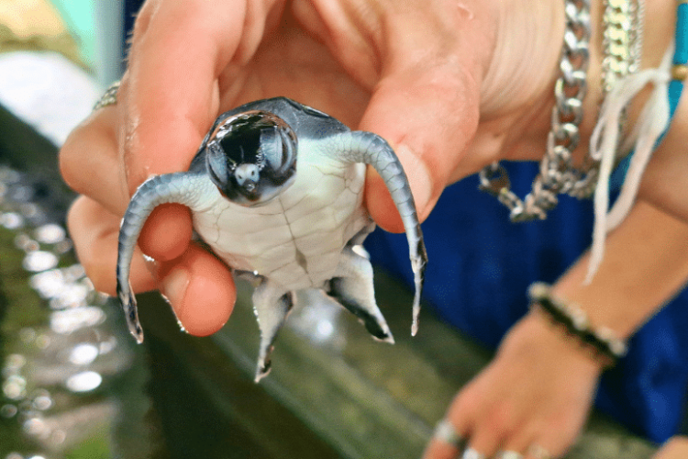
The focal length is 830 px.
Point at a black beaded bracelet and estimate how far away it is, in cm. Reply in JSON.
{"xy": [578, 324], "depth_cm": 42.7}
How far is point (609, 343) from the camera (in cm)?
42.3
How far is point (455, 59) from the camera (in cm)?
25.7
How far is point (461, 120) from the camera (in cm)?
25.0
